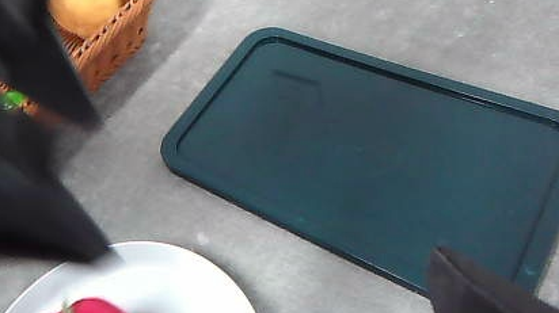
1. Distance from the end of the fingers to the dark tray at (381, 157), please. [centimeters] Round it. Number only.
33
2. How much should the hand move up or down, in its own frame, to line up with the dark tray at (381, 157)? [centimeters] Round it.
11 down
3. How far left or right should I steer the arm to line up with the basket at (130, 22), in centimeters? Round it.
6 to the left
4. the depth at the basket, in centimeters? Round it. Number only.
49
